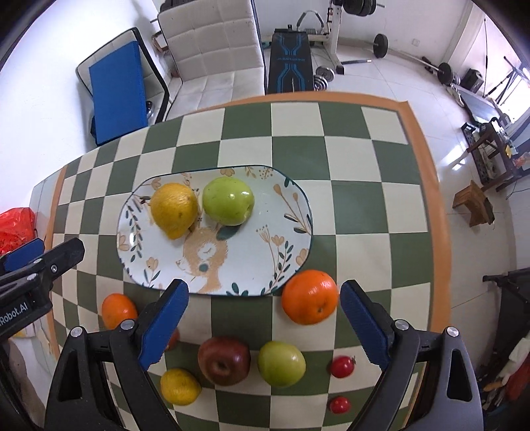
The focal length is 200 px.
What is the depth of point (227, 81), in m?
0.719
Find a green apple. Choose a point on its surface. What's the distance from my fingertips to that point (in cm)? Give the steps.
Where the fingertips would meet: at (264, 281), depth ≈ 12.9 cm
Green apple: at (229, 201), depth ≈ 21.4 cm
Ahead = object depth − fingertip depth = 21.4 − 12.9 = 8.5 cm
Right of the fingertips ≈ -3.7 cm
Down from the fingertips ≈ -6.2 cm
Total distance = √(ahead² + right² + down²) = √(8.5² + (-3.7)² + (-6.2)²) = 11.2 cm
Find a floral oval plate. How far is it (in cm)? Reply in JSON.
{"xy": [252, 259], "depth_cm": 24.3}
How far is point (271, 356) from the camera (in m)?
0.187
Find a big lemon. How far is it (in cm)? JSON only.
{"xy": [174, 209], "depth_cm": 21.3}
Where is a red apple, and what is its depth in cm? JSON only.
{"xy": [224, 360], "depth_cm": 17.9}
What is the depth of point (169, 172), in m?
0.293
